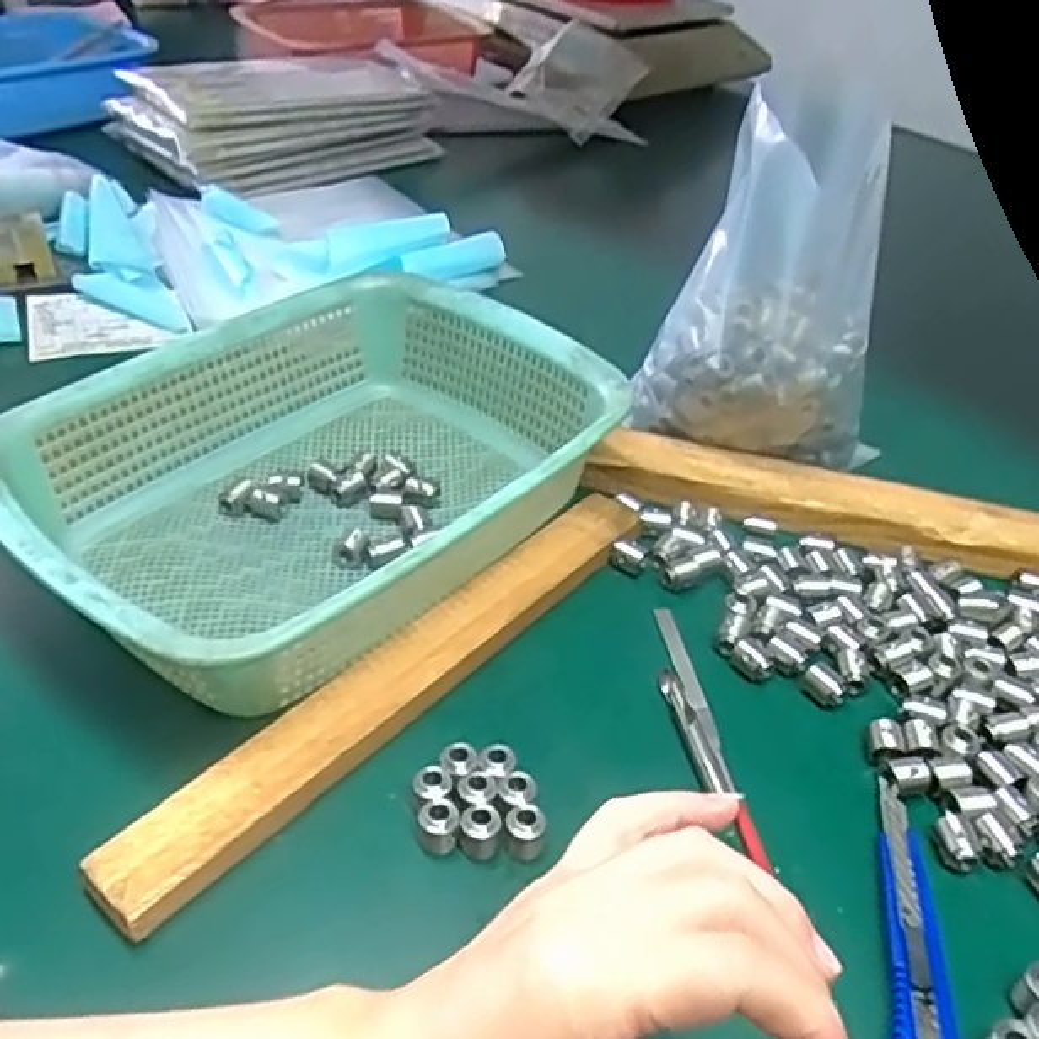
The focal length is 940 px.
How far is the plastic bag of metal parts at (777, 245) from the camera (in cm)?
54.1
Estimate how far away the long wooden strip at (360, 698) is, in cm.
43.8
